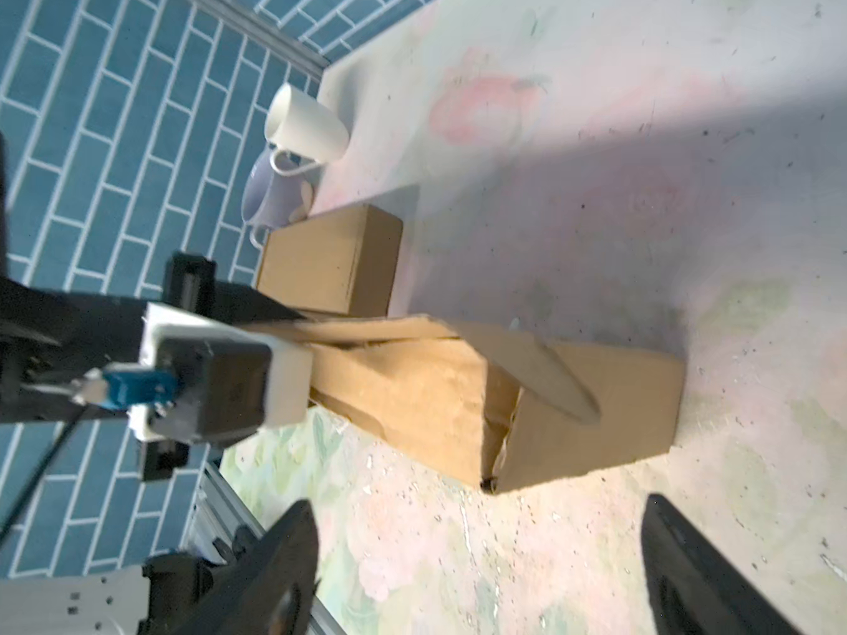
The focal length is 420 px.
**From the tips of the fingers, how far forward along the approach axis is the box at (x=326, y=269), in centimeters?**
39.4 cm

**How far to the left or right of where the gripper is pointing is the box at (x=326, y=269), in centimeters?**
16.8 cm left

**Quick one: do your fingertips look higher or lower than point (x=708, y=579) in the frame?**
higher

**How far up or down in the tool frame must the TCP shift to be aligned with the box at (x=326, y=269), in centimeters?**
13.1 cm down

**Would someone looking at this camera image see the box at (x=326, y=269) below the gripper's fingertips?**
no

